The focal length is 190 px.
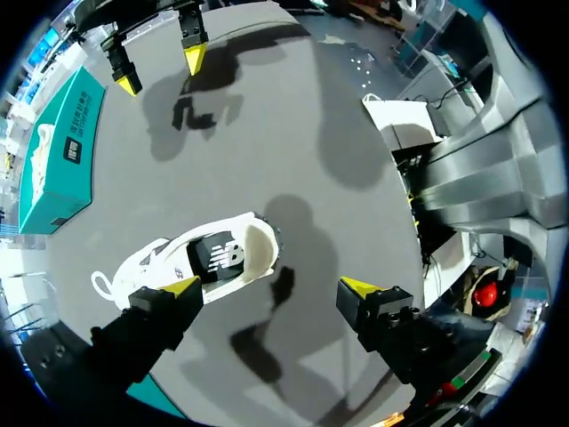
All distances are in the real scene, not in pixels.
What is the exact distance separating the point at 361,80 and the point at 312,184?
1.550 meters

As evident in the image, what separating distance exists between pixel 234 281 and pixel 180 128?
27.7 cm

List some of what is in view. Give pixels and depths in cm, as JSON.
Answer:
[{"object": "shoe", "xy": [204, 262], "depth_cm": 22.2}]

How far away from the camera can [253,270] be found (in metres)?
0.176

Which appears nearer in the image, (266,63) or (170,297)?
(170,297)

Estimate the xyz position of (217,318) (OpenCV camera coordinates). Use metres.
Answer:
(-0.096, 0.165, 0.253)

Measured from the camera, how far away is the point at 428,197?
19.21 inches

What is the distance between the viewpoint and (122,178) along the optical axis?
0.866ft

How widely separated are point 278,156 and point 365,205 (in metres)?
0.163

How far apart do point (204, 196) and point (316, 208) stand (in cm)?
17.2

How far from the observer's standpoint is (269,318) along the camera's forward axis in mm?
258

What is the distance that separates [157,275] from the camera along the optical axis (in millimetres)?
168

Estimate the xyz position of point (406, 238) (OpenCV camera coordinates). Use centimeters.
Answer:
(23.5, 4.7, 28.6)

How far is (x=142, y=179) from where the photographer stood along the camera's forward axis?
0.267 meters

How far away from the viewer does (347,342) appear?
259 millimetres

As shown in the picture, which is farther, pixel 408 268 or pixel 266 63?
pixel 266 63

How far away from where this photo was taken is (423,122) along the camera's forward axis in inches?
22.54
